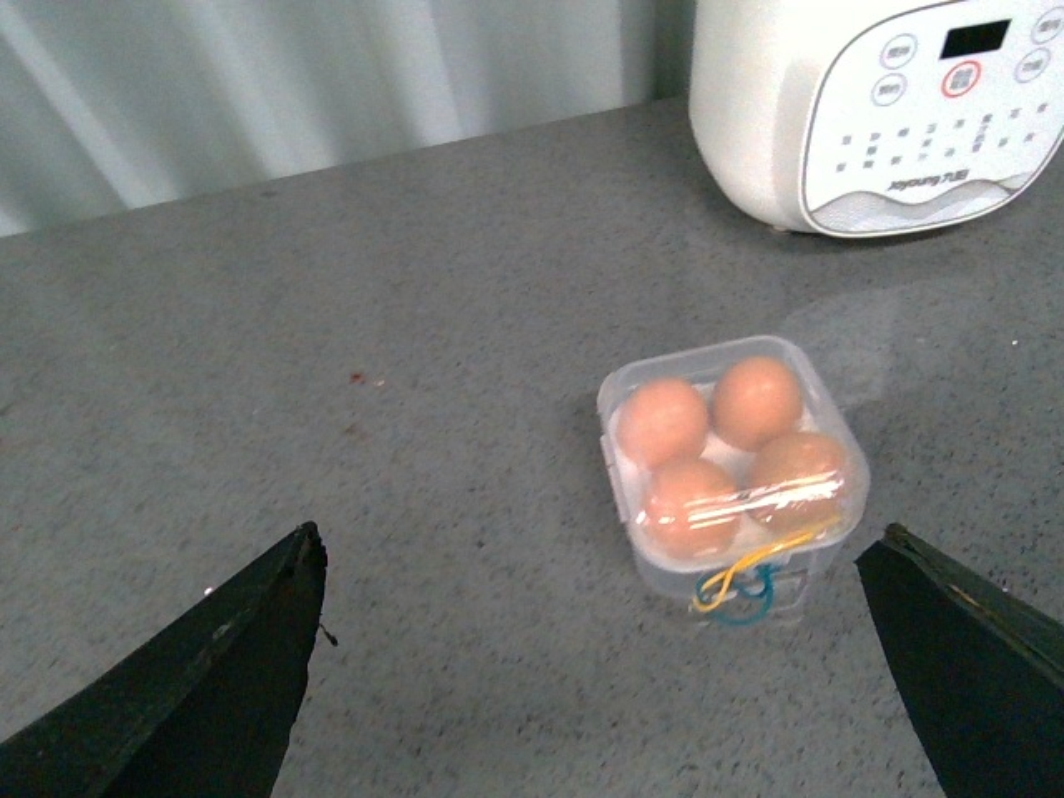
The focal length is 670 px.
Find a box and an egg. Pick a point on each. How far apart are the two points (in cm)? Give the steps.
Box: pixel (773, 561), depth ≈ 26.9 cm
Egg: pixel (755, 406), depth ≈ 29.5 cm
Offset across the image ≈ 6.3 cm
Depth offset = 29.5 - 26.9 = 2.6 cm
Straight-line distance = √(offset across the image² + depth offset²) = √(6.3² + 2.6²) = 6.8 cm
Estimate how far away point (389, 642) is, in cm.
30.2
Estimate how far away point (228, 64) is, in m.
0.547
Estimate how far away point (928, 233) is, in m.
0.437
